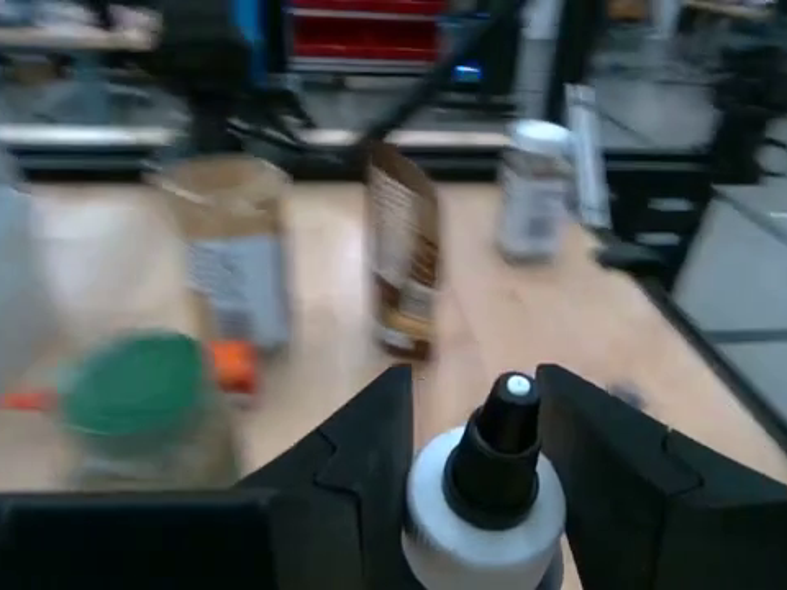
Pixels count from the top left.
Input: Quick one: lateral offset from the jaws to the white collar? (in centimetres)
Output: 0.4 left
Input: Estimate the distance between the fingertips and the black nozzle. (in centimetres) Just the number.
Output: 3.5
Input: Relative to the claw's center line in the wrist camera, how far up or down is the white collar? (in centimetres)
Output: 0.7 down
